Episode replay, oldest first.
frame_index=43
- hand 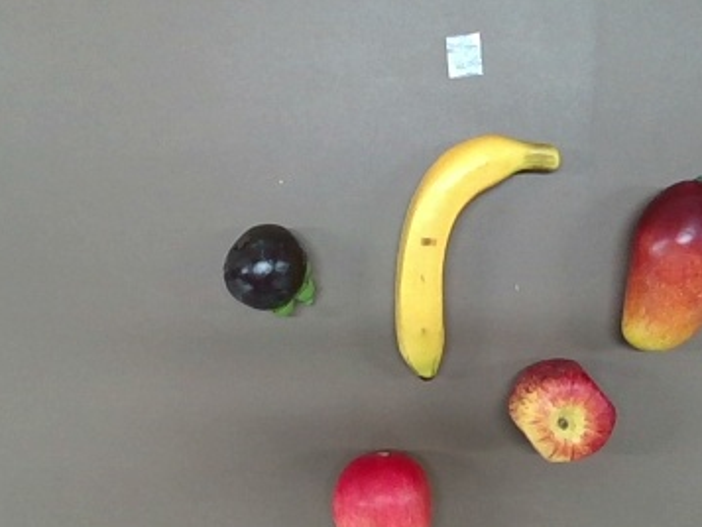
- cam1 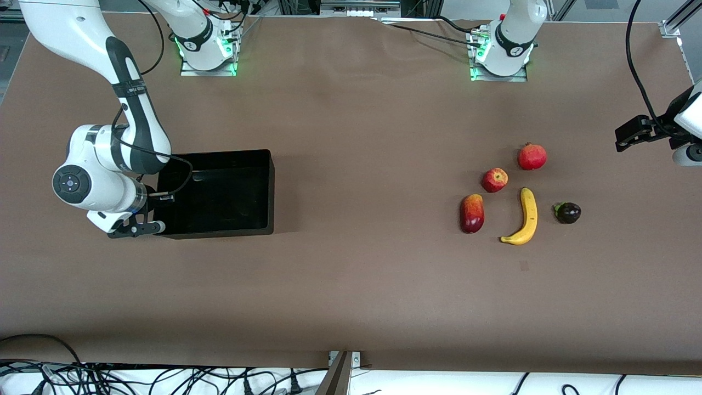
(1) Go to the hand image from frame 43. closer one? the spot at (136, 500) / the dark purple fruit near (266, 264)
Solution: dark purple fruit near (266, 264)
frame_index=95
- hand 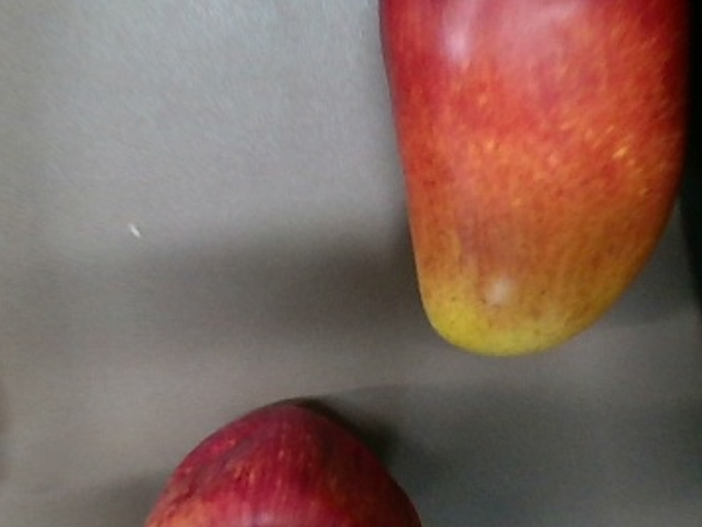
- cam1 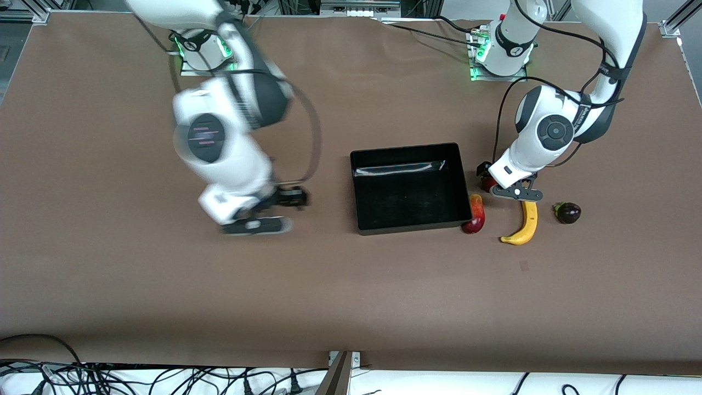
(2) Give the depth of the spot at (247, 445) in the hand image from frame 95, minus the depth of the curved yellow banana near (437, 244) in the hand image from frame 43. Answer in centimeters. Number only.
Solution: -36
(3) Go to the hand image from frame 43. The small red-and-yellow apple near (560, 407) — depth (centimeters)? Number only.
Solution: 53
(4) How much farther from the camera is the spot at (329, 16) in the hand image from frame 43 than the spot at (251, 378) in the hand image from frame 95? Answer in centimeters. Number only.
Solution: 35
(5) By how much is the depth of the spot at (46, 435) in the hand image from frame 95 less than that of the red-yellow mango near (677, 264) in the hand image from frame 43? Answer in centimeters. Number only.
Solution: 29
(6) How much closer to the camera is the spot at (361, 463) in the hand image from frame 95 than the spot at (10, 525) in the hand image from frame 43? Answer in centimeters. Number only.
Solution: 46
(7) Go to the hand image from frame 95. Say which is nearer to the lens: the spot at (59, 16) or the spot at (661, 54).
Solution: spot at (661, 54)
